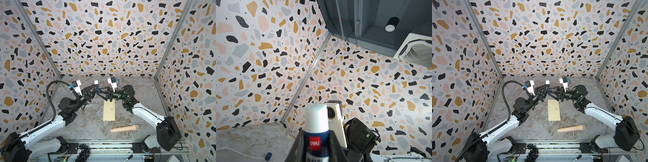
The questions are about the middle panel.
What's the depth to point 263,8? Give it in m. 0.427 m
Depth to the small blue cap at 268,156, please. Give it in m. 0.437 m
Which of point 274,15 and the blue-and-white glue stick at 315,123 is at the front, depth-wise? the blue-and-white glue stick at 315,123
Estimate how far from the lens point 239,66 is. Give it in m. 0.424 m
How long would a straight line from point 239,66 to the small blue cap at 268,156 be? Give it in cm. 45.2 cm
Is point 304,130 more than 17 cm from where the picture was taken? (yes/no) no
